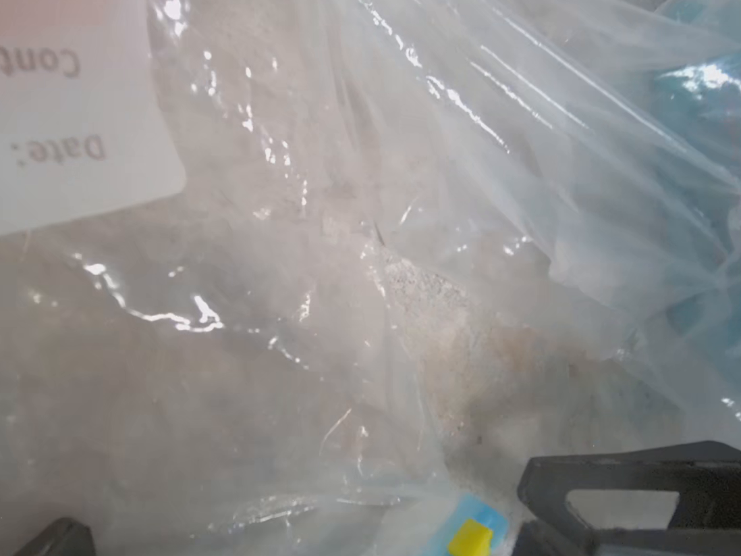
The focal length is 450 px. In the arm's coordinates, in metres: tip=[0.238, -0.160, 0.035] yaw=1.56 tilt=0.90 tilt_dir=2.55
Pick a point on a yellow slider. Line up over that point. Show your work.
Yellow slider: pixel (472, 544)
Spot straight below the gripper: (246, 500)
Offset right in the image ≈ 0.068 m
Offset up in the image ≈ -0.017 m
Image right, in the arm's axes = (cos(yaw), sin(yaw)) = (cos(1.56), sin(1.56)) = (0.011, 1.000)
Image up, in the arm's axes = (-sin(yaw), cos(yaw)) = (-1.000, 0.011)
Move = offset right × image right + offset up × image up = 0.068 × (0.011, 1.000) + (-0.017) × (-1.000, 0.011) = (0.018, 0.068) m
Goal = tip + move = (0.238, -0.160) + (0.018, 0.068) = (0.256, -0.092) m
Length of the move = √(0.018² + 0.068²) = 0.070 m
Lined up before the move (within 0.02 m)? 0.070 ≥ 0.02, so no
